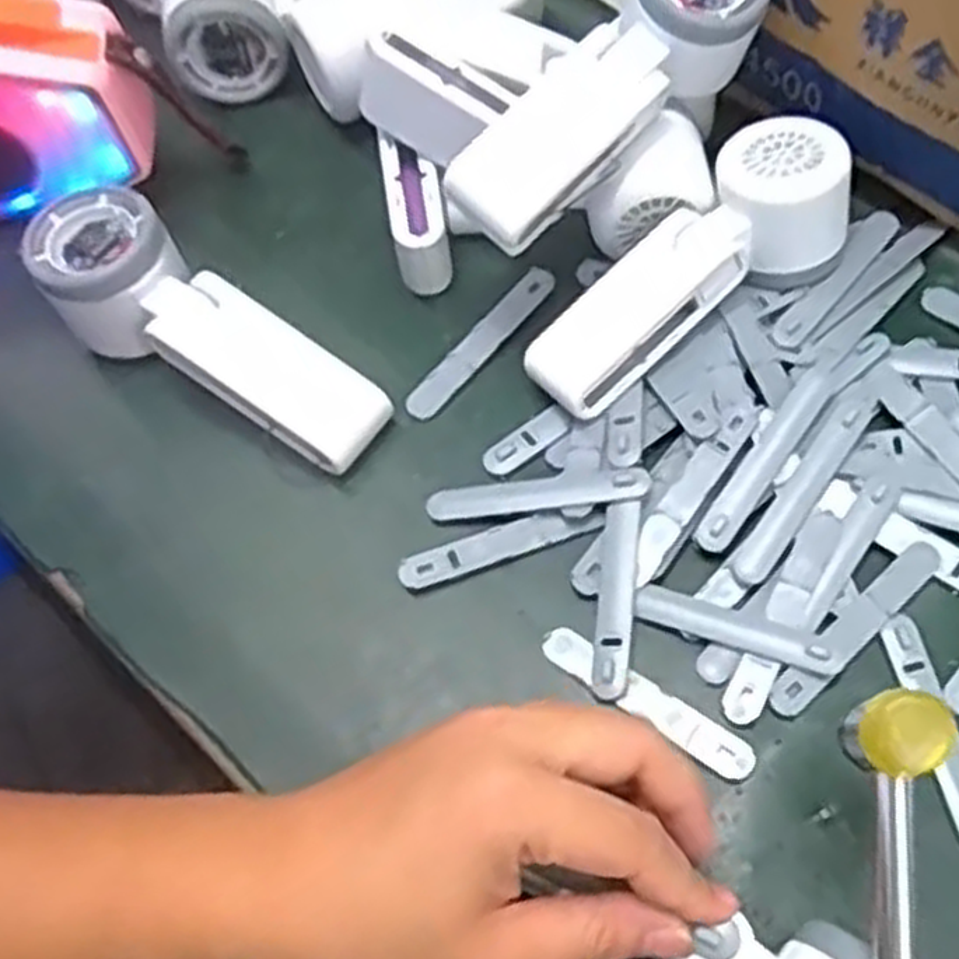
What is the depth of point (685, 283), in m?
0.462
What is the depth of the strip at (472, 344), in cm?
49.7
